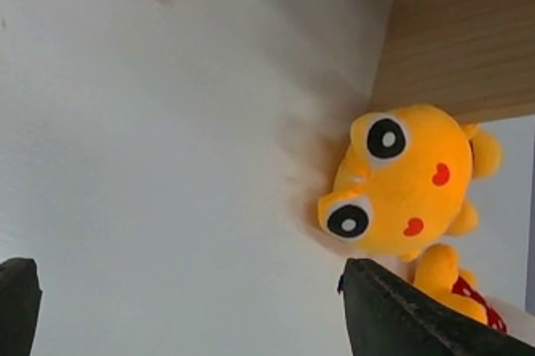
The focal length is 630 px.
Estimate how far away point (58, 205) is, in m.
0.310
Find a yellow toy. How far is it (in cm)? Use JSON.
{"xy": [411, 162], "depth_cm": 42.2}
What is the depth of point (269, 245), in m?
0.423
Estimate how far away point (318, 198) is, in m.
0.469
